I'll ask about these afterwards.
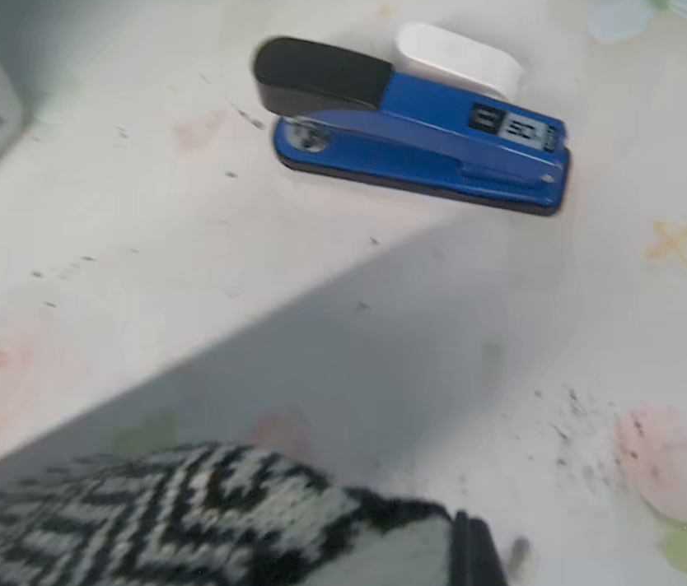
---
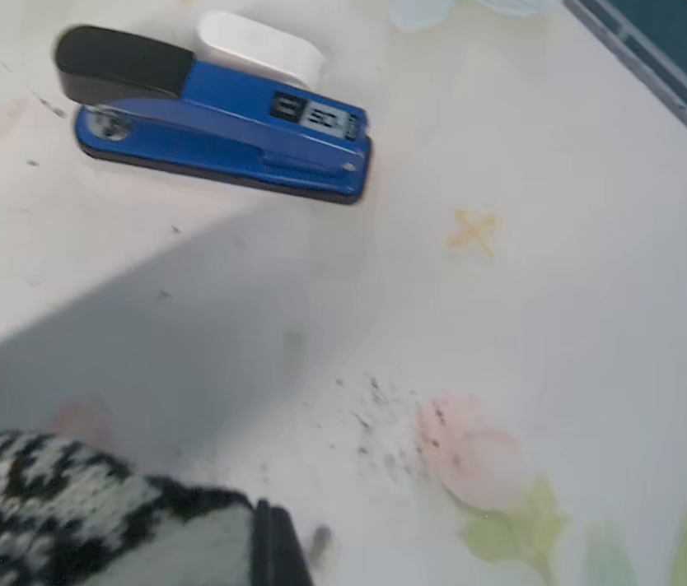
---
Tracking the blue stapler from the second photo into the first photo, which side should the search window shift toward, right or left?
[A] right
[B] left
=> A
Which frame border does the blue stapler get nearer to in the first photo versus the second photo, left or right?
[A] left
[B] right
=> B
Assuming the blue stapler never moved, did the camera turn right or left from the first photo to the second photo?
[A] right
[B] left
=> A
